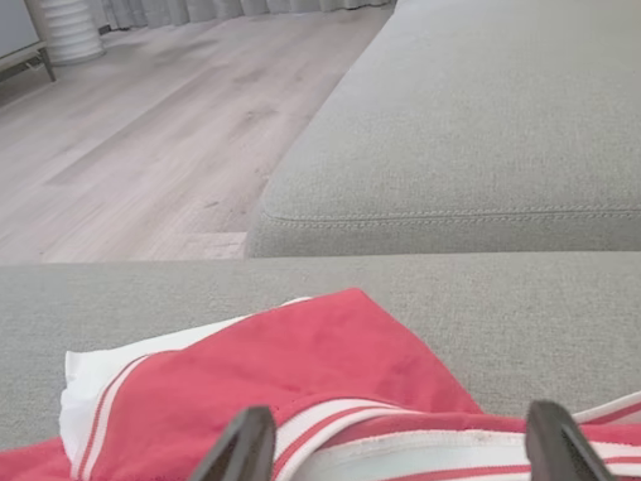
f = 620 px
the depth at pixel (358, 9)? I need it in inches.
139.4 in from the camera.
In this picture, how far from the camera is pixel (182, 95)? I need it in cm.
Around 247.0 cm.
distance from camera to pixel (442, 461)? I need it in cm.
18.3 cm from the camera.
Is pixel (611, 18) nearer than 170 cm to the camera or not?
Yes
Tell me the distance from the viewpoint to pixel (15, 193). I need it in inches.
About 71.6 in.
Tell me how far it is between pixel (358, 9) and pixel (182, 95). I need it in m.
1.445 m
